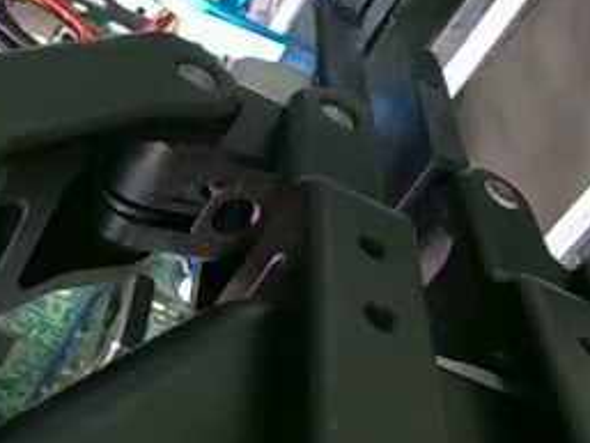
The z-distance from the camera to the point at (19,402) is 473 mm.
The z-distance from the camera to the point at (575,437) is 84 mm.
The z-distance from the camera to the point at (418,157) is 134 mm.
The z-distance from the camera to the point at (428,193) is 132 mm.
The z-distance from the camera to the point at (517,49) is 340 mm.
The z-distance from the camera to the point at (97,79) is 101 mm.
